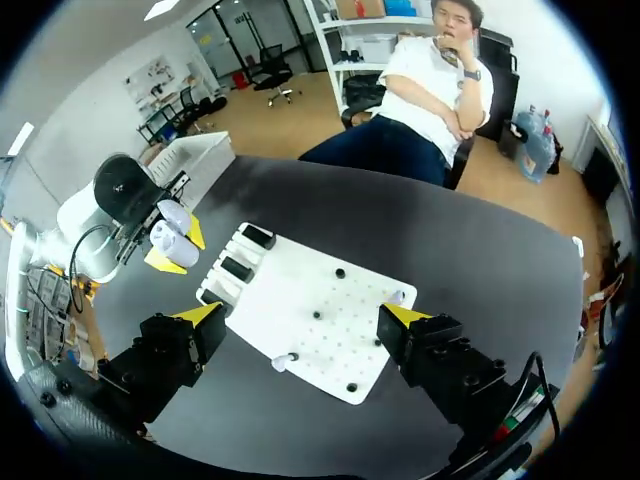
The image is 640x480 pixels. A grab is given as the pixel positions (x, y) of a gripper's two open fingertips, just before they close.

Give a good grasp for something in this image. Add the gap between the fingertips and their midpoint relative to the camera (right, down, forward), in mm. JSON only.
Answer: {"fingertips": [[234, 284], [247, 260]], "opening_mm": 42, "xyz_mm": [-101, 59, 304]}

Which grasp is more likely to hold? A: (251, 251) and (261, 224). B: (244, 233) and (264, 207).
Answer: A

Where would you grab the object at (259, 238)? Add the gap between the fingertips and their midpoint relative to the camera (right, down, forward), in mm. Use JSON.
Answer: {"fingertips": [[254, 251], [268, 229]], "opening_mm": 43, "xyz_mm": [-72, 11, 325]}

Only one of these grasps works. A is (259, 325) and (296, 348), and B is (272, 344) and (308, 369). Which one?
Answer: B

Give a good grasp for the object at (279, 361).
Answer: [[275, 352], [300, 368]]

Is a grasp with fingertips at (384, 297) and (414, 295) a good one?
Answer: Yes

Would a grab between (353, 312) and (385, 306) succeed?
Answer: No

